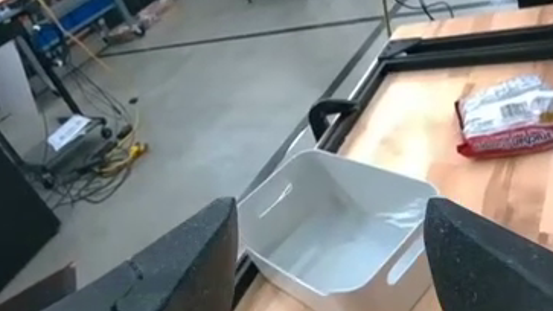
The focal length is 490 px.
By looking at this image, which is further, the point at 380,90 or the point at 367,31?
the point at 367,31

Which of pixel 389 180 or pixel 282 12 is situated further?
pixel 282 12

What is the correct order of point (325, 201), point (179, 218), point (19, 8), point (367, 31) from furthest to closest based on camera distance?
point (367, 31) > point (19, 8) > point (179, 218) > point (325, 201)

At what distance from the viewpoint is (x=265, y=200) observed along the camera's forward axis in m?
0.560

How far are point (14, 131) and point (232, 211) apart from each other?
4192mm

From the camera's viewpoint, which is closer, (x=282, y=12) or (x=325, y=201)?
(x=325, y=201)

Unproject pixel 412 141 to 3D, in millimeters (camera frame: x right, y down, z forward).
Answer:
(179, -20, 649)

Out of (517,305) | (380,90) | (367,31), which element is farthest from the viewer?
(367,31)

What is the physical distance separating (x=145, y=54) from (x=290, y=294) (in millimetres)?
4918

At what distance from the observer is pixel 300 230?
1.919 feet

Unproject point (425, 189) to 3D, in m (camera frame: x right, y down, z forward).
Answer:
(0.138, 0.031, 0.455)

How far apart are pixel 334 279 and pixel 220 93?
3.076 metres

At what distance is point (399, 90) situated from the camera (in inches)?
30.05

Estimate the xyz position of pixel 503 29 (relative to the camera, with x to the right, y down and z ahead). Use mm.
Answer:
(367, -203, 778)

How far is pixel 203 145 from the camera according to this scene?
2.959 m

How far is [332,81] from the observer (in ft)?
9.970

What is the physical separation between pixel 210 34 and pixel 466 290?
16.285 feet

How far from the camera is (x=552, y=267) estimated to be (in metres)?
0.072

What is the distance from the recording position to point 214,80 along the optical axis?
3777mm

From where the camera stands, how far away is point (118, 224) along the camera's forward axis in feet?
8.478

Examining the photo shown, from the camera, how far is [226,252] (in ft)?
0.299

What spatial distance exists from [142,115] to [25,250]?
1450 mm

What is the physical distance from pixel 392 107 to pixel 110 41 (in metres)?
5.501
